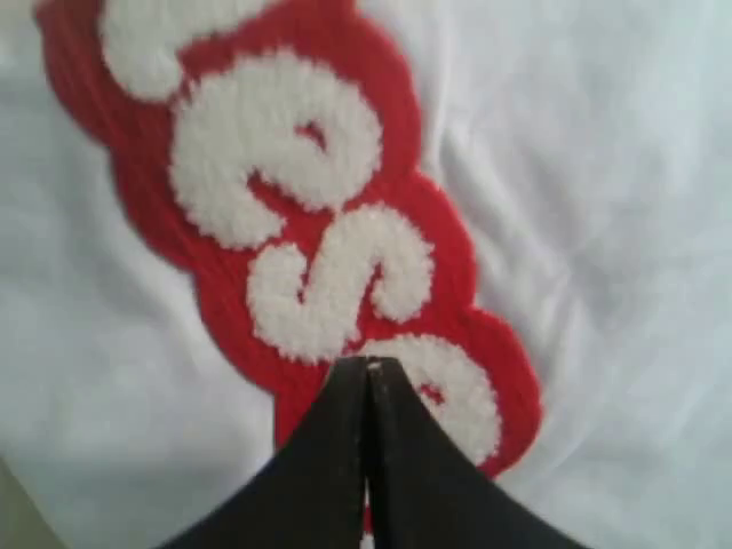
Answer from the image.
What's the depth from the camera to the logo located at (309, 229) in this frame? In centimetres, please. 15.9 centimeters.
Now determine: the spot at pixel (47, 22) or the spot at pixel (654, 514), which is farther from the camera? The spot at pixel (654, 514).
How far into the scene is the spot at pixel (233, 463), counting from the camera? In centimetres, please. 15.6 centimeters.
